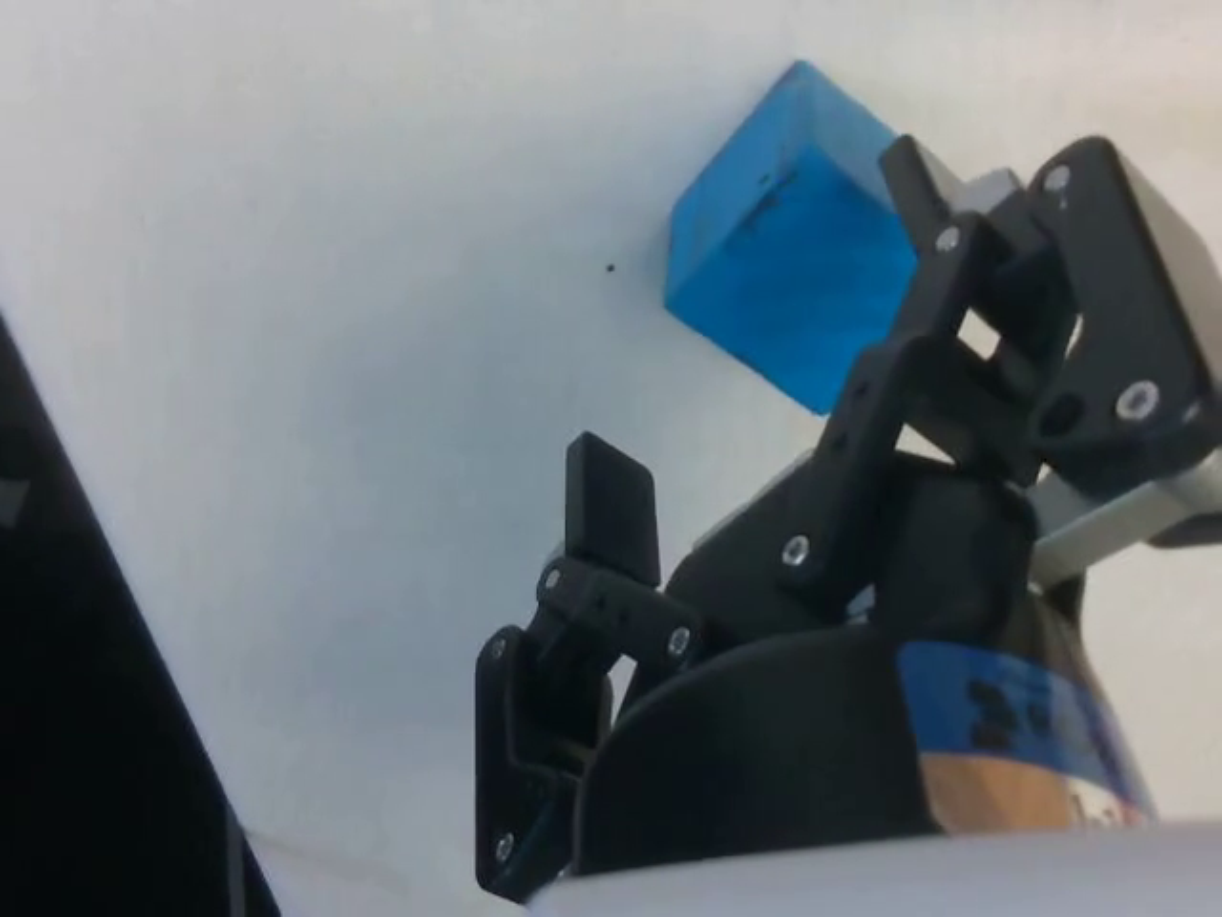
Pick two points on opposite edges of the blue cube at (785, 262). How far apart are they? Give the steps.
Actual span ~ 6.6 cm
Endpoints: (723, 346), (886, 127)
Span in pixels = sqrt((886 - 723)**2 + (346 - 127)**2) = 273 px
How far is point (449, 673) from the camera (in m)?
0.425
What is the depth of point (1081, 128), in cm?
28.0
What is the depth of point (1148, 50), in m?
0.267
